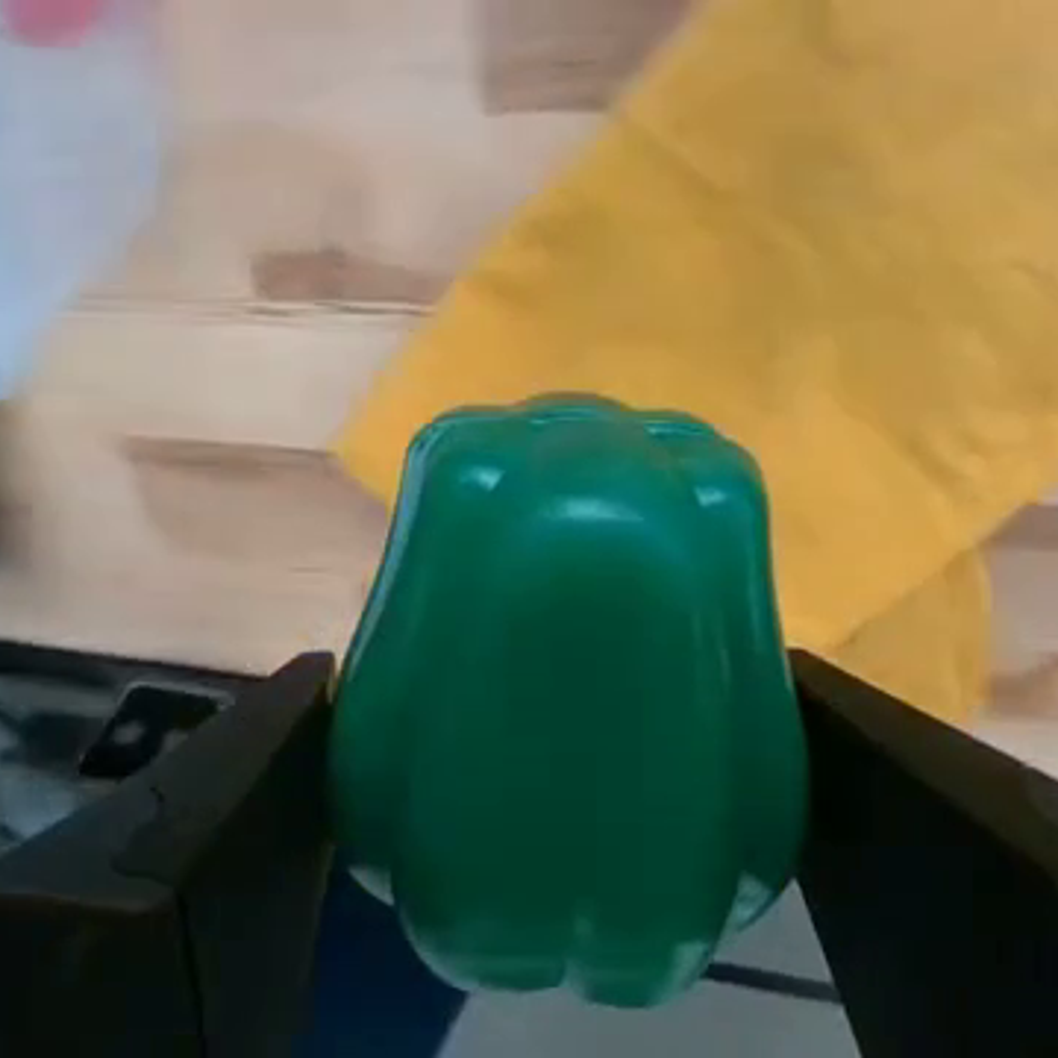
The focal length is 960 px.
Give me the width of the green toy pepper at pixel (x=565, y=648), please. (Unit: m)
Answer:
For the green toy pepper at pixel (x=565, y=648), the width is 0.042 m.
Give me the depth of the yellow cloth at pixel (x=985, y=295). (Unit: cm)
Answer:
The camera is separated from the yellow cloth at pixel (x=985, y=295) by 18.6 cm.
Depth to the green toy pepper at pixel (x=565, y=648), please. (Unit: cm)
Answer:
The green toy pepper at pixel (x=565, y=648) lies at roughly 7.7 cm from the camera.
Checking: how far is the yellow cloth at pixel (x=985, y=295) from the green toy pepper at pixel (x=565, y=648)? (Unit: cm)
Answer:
Going straight from the yellow cloth at pixel (x=985, y=295) to the green toy pepper at pixel (x=565, y=648) covers 15.4 cm.
